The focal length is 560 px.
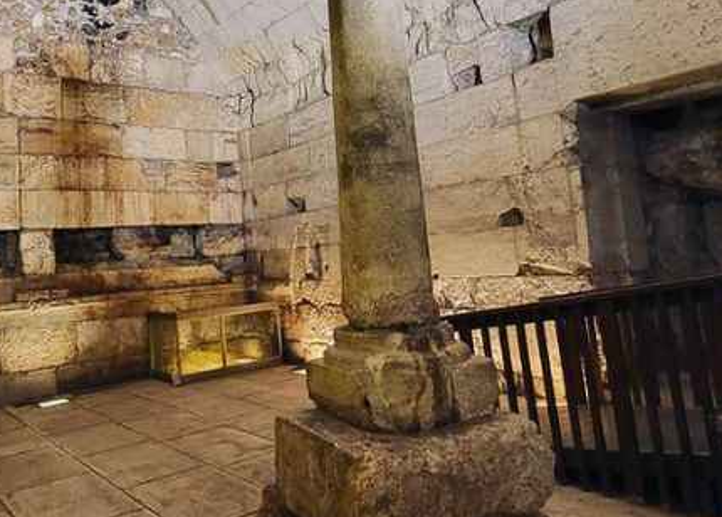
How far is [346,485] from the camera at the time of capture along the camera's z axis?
5.78 feet

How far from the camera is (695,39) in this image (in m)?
3.44

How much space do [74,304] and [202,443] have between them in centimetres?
237

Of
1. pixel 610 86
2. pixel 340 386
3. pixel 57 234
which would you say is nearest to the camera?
pixel 340 386

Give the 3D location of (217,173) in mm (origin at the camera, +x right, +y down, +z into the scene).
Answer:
(-1763, -1034, 6471)

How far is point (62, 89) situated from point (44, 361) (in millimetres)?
2769

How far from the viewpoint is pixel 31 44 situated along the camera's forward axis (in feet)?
16.5

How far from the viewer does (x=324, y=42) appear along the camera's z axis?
5530 mm

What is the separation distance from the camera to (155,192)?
5.91 metres

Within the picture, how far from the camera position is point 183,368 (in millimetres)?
5371

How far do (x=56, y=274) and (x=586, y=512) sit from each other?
478cm

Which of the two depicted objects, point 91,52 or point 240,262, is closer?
point 91,52

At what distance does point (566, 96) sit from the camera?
397 centimetres

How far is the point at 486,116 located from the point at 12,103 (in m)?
4.43

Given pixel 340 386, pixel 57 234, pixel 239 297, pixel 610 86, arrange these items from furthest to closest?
pixel 239 297, pixel 57 234, pixel 610 86, pixel 340 386

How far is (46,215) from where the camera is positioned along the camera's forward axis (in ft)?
16.7

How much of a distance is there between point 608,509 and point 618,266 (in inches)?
68.1

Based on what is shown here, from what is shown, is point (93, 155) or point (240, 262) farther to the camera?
point (240, 262)

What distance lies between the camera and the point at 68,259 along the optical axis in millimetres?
5337

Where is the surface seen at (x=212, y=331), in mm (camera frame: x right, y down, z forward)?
(-1650, 785, 5955)

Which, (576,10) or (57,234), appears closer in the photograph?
(576,10)

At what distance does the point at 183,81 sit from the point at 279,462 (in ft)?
17.3

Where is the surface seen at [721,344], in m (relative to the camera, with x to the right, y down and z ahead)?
(1.48, 0.34, 2.74)
